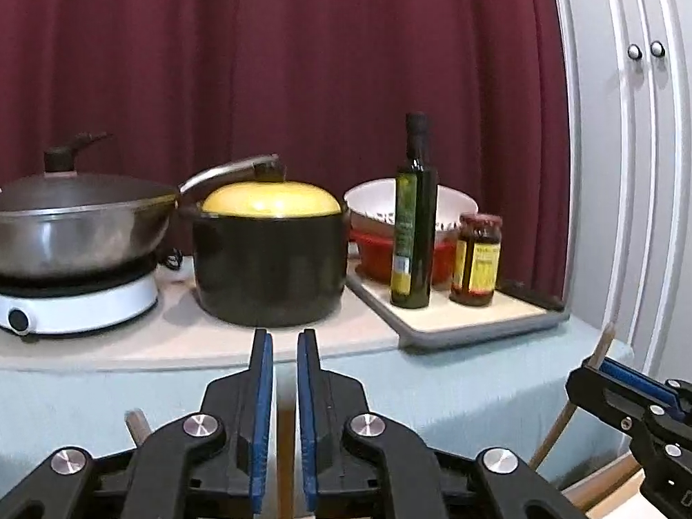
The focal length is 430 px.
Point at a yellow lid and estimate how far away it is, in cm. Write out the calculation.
Pixel: (270, 199)
Endpoints: (205, 199), (335, 199)
Apparent size = 335 − 205 = 130 px
True size ≈ 17.3 cm
Depth = focal length × true size ÷ apparent size = 430 × 17.3 ÷ 130 = 57.2 cm
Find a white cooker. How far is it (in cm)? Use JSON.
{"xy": [89, 309], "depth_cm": 45.6}
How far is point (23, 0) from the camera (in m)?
0.692
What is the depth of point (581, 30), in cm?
81.7
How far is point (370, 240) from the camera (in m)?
0.677
